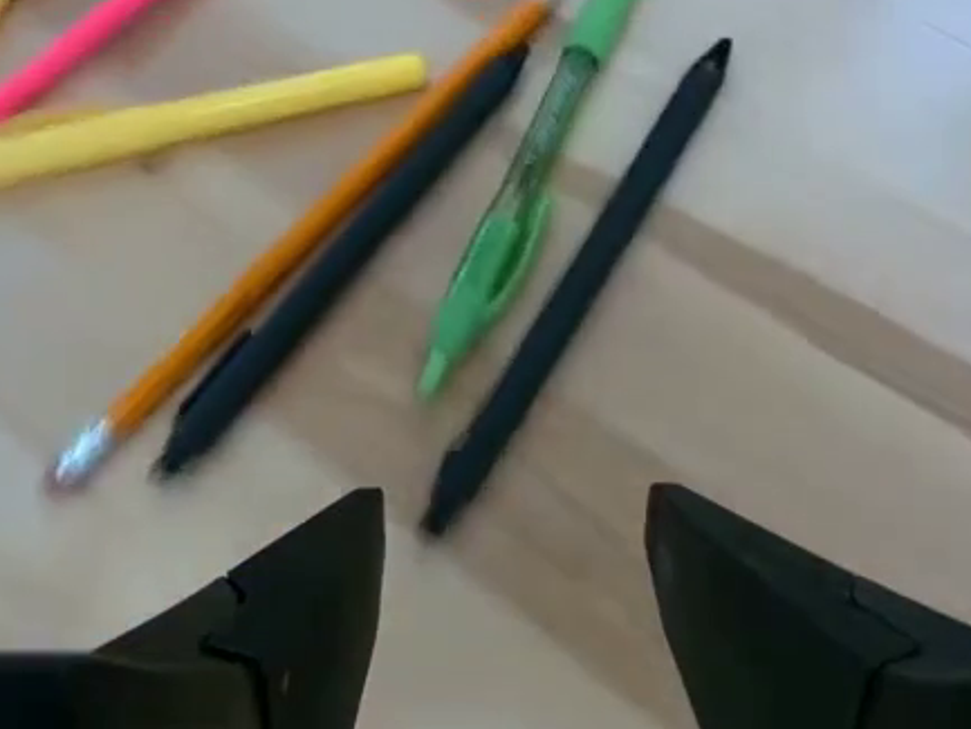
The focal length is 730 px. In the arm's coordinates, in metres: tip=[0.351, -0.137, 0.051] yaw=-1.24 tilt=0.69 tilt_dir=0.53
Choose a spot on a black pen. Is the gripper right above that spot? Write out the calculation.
Black pen: pixel (472, 458)
Spot straight below the gripper: (541, 561)
Offset right in the image ≈ -0.014 m
Offset up in the image ≈ 0.023 m
Image right, in the arm's axes = (cos(yaw), sin(yaw)) = (cos(-1.24), sin(-1.24)) = (0.325, -0.946)
Image up, in the arm's axes = (-sin(yaw), cos(yaw)) = (0.946, 0.325)
Move = offset right * image right + offset up * image up = -0.014 * (0.325, -0.946) + 0.023 * (0.946, 0.325) = (0.017, 0.021) m
Target = tip + move = (0.351, -0.137) + (0.017, 0.021) = (0.368, -0.116) m
Length of the move = sqrt(0.017^2 + 0.021^2) = 0.027 m
Lined up (within 0.02 m)? 0.027 >= 0.02, so no
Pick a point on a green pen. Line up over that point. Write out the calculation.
Green pen: pixel (501, 254)
Spot straight below the gripper: (541, 561)
Offset right in the image ≈ -0.006 m
Offset up in the image ≈ 0.072 m
Image right, in the arm's axes = (cos(yaw), sin(yaw)) = (cos(-1.24), sin(-1.24)) = (0.325, -0.946)
Image up, in the arm's axes = (-sin(yaw), cos(yaw)) = (0.946, 0.325)
Move = offset right * image right + offset up * image up = -0.006 * (0.325, -0.946) + 0.072 * (0.946, 0.325) = (0.066, 0.029) m
Target = tip + move = (0.351, -0.137) + (0.066, 0.029) = (0.417, -0.108) m
Length of the move = sqrt(0.066^2 + 0.029^2) = 0.072 m
Lined up before moving (within 0.02 m)? 0.072 >= 0.02, so no
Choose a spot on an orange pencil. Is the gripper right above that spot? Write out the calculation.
Orange pencil: pixel (113, 429)
Spot straight below the gripper: (541, 561)
Offset right in the image ≈ -0.103 m
Offset up in the image ≈ 0.032 m
Image right, in the arm's axes = (cos(yaw), sin(yaw)) = (cos(-1.24), sin(-1.24)) = (0.325, -0.946)
Image up, in the arm's axes = (-sin(yaw), cos(yaw)) = (0.946, 0.325)
Move = offset right * image right + offset up * image up = -0.103 * (0.325, -0.946) + 0.032 * (0.946, 0.325) = (-0.003, 0.108) m
Target = tip + move = (0.351, -0.137) + (-0.003, 0.108) = (0.348, -0.029) m
Length of the move = sqrt((-0.003)^2 + 0.108^2) = 0.108 m
Lined up (within 0.02 m)? 0.108 >= 0.02, so no
